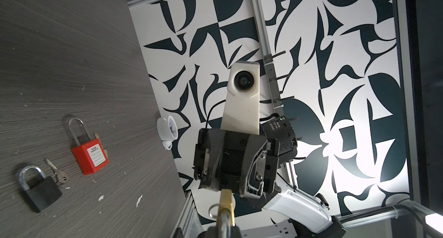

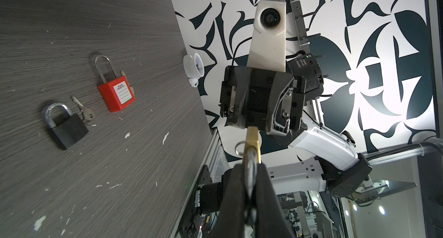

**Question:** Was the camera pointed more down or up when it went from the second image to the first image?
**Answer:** up

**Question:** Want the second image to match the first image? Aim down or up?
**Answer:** up

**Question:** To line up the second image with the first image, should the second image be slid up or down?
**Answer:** down

